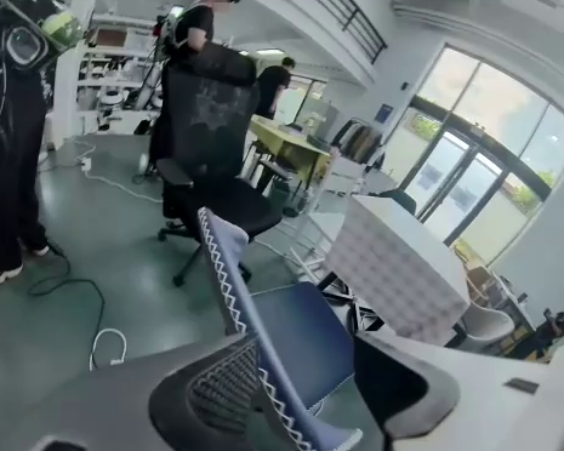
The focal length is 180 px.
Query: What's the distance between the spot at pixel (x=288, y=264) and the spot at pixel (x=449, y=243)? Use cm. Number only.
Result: 374
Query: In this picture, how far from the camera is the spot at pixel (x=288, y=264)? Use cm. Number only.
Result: 139
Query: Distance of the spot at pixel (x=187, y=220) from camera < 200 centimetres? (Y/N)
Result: Y
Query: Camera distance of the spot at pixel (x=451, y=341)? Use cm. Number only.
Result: 53
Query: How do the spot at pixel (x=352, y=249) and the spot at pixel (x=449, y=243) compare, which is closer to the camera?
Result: spot at pixel (x=352, y=249)
